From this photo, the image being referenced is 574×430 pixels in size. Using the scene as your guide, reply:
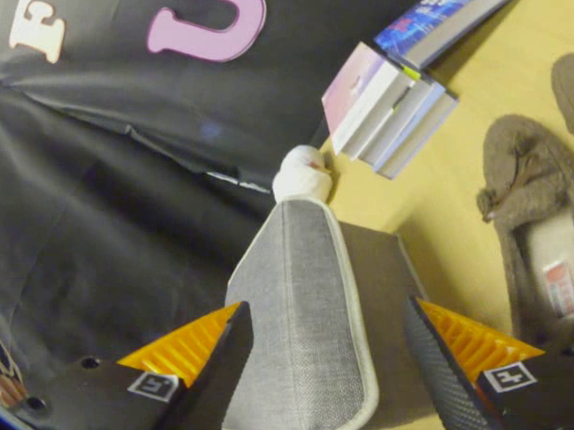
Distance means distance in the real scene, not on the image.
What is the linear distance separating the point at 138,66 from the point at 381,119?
76.8 centimetres

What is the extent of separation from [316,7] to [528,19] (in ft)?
1.774

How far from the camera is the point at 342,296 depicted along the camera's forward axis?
200 millimetres

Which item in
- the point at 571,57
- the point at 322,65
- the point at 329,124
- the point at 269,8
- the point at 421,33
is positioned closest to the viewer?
the point at 571,57

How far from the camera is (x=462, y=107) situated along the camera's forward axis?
0.339 metres

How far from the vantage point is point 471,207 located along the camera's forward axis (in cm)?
28.8

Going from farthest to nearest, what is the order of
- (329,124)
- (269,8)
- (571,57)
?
(269,8)
(329,124)
(571,57)

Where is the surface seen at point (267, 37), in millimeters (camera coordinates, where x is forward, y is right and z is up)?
(685, -67, 528)

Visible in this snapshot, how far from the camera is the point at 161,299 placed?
66.5 cm

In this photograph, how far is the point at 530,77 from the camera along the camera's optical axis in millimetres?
234

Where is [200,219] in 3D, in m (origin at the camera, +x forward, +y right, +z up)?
(0.878, -0.252, -0.018)

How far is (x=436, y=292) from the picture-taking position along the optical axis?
0.973 feet

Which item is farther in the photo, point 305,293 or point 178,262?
point 178,262

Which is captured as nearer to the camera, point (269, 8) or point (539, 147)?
point (539, 147)

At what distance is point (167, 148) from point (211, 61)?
0.357 meters

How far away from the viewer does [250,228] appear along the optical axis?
952 mm

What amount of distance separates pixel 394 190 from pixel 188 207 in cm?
63.4

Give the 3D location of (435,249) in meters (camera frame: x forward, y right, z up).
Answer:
(0.321, 0.166, -0.048)

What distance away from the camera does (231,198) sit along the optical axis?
0.998 metres

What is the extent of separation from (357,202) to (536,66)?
376mm

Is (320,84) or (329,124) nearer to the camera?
(329,124)

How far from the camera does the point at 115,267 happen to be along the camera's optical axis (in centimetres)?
65.3

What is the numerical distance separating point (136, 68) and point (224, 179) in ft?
1.687
